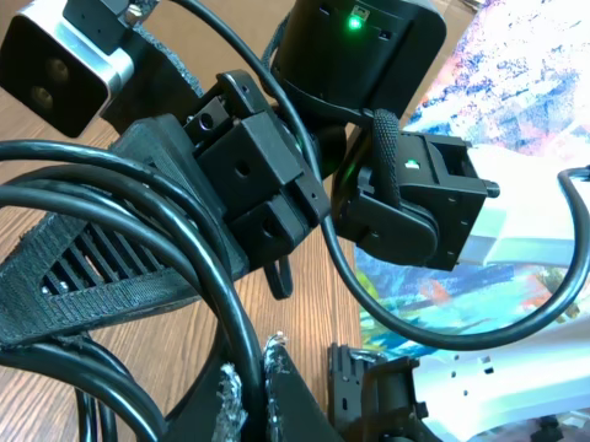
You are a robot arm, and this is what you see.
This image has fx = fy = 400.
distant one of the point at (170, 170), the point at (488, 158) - the point at (488, 158)
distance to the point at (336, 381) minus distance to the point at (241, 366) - 449 mm
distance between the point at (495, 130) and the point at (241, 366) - 873 mm
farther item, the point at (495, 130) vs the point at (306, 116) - the point at (495, 130)
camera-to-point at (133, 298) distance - 114 mm
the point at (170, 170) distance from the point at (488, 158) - 182 mm
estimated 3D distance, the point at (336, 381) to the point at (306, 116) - 424 mm
